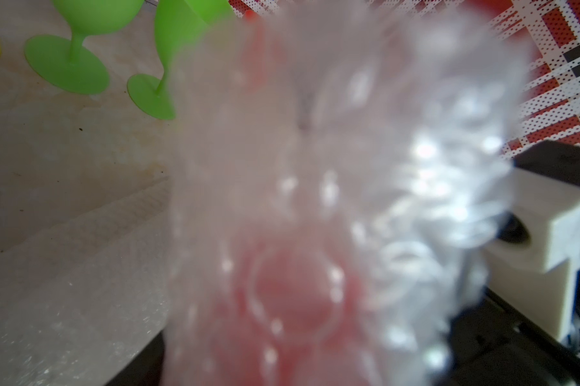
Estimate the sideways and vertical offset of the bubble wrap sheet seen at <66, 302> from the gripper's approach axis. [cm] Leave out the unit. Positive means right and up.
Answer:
-18.7, -8.0
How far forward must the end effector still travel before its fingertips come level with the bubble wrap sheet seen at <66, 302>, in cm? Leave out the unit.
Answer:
6.6
